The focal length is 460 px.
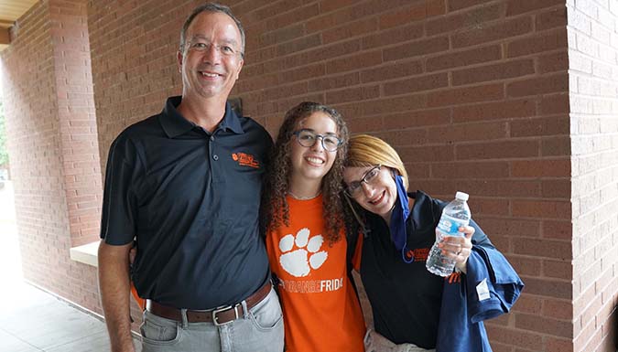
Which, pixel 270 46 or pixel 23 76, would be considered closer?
pixel 270 46

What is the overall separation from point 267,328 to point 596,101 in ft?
5.90

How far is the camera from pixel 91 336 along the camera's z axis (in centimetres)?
508

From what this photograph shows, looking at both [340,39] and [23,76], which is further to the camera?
[23,76]

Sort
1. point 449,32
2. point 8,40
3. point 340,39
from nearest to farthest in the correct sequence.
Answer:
point 449,32
point 340,39
point 8,40

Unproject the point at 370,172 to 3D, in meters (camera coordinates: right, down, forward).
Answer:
(0.23, -0.01, 1.75)

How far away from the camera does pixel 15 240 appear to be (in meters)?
12.0

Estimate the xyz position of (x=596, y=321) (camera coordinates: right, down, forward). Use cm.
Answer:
(138, 70, 221)

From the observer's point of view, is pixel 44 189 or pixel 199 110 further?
pixel 44 189

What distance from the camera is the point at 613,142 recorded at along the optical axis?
2.42 m

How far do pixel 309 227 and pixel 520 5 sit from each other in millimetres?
1308

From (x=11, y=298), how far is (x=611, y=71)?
24.6 ft

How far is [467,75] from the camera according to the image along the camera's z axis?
2.16m

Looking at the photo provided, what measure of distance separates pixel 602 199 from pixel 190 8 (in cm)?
313

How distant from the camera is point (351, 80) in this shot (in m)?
2.65

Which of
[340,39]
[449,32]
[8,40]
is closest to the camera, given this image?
[449,32]

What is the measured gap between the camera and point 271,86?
3146mm

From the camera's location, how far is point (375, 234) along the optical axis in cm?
185

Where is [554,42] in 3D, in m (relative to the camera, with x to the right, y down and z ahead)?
(1.01, -0.55, 1.90)

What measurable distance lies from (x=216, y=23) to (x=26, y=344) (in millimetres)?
4693

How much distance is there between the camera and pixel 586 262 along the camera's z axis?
2072 millimetres

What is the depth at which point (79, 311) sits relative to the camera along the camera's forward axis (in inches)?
232

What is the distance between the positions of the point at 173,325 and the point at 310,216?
2.26 ft
